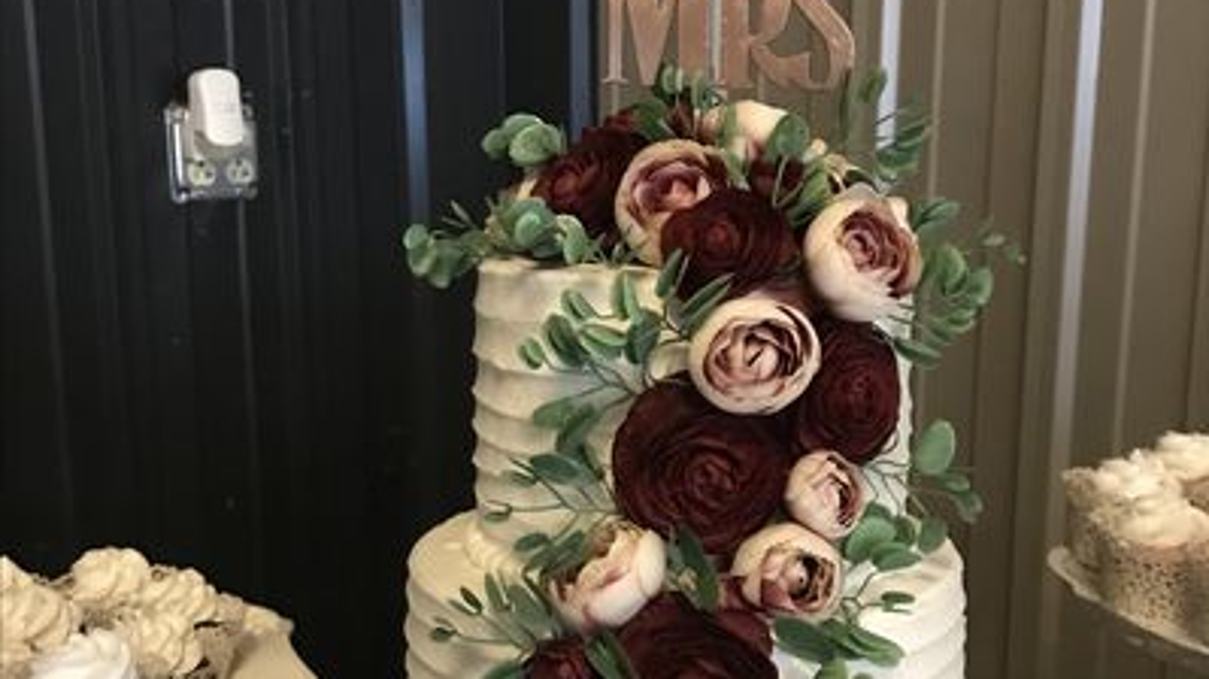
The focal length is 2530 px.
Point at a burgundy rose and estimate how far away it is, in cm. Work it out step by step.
Position in the image: (698, 468)
Endpoints: (619, 434), (780, 501)
Apparent span = sqrt((780 - 619)**2 + (501 - 434)**2) = 174 px
True span ~ 6.7 cm
Depth = focal length * true span / apparent span = 2530 * 6.7 / 174 = 97.4 cm
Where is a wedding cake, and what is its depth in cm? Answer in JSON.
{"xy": [698, 568], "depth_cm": 97.6}
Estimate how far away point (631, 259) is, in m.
1.037
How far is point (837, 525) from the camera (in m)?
0.981
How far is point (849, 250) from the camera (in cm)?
97.7
